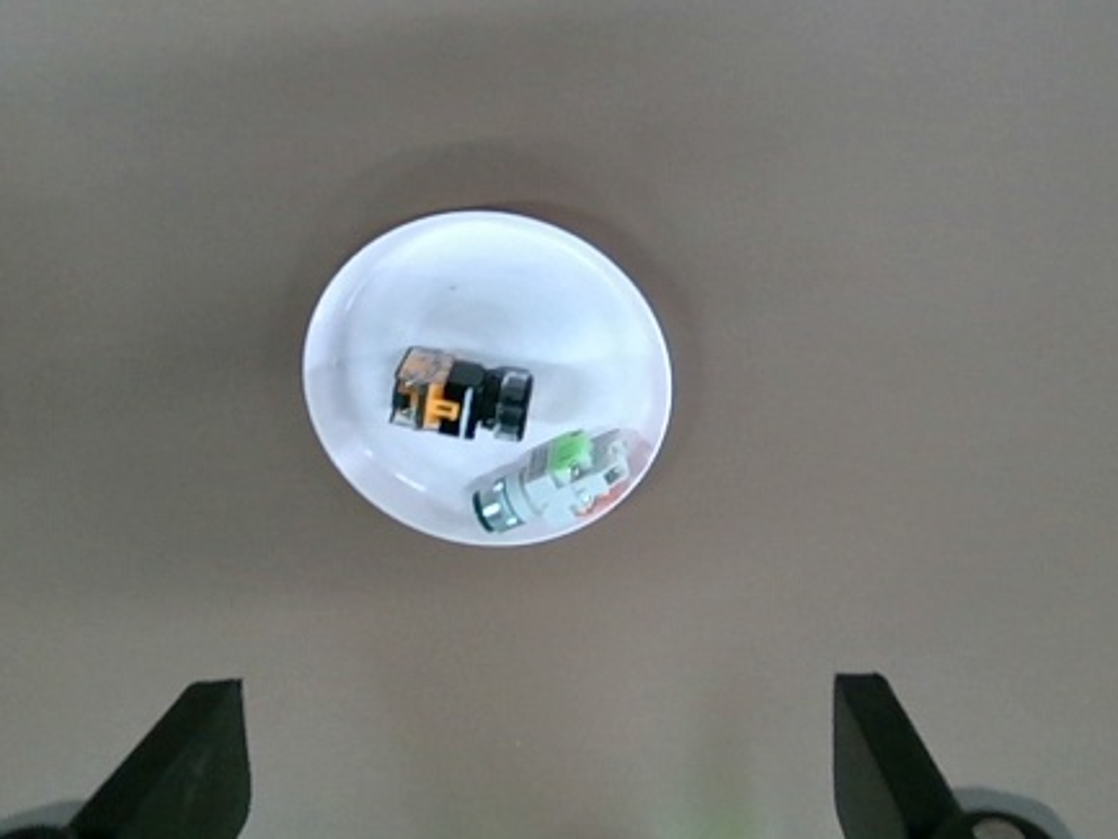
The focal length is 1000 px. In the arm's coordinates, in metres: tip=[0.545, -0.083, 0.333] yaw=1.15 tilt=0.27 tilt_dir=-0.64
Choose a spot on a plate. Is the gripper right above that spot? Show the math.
Plate: pixel (499, 290)
Going straight down, the gripper lands at: (616, 196)
Error right in the picture ≈ -0.058 m
Error up in the picture ≈ -0.048 m
Picture right, in the arm's axes = (cos(yaw), sin(yaw)) = (cos(1.15), sin(1.15)) = (0.408, 0.913)
Picture up, in the arm's axes = (-sin(yaw), cos(yaw)) = (-0.913, 0.408)
Move = error right × picture right + error up × picture up = -0.058 × (0.408, 0.913) + (-0.048) × (-0.913, 0.408) = (0.020, -0.073) m
Goal = tip + move = (0.545, -0.083) + (0.020, -0.073) = (0.565, -0.156) m
Length of the move = √(0.020² + (-0.073)²) = 0.076 m
Lined up (within 0.02 m)? 0.076 ≥ 0.02, so no
